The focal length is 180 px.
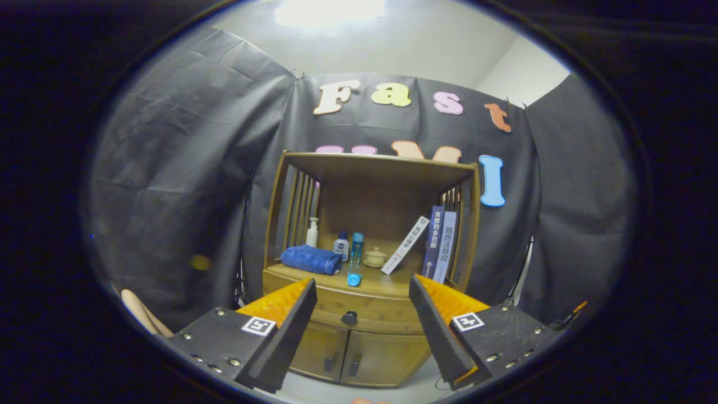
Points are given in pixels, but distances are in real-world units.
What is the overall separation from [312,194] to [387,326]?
627 millimetres

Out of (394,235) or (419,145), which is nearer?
(394,235)

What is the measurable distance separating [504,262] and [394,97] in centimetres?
130.6

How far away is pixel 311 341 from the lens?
37.7 cm

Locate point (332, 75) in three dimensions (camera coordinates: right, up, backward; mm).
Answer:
(-254, 1256, -1092)

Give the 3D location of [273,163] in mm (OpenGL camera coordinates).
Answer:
(-479, 283, -862)

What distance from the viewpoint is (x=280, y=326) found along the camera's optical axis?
68mm

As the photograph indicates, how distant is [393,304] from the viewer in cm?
38.2

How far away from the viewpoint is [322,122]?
96.9cm

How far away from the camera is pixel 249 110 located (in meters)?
0.72

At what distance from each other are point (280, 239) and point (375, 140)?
2.434 ft

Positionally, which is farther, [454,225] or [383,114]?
[383,114]

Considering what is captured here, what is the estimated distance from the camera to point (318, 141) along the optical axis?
938mm

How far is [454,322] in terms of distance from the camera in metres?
0.07

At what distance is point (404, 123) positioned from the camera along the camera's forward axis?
90.6cm

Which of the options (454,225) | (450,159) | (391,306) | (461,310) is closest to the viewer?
(461,310)

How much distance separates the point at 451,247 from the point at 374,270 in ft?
0.98
